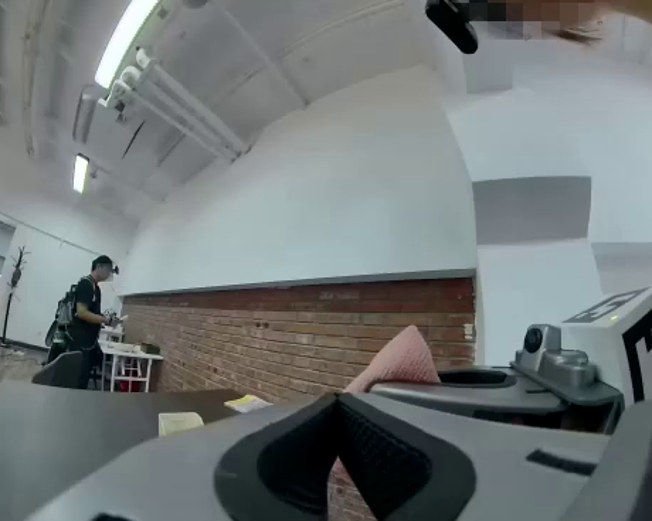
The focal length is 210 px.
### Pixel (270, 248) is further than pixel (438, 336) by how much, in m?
0.51

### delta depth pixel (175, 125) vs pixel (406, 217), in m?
0.71

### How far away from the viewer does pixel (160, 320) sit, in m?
2.16

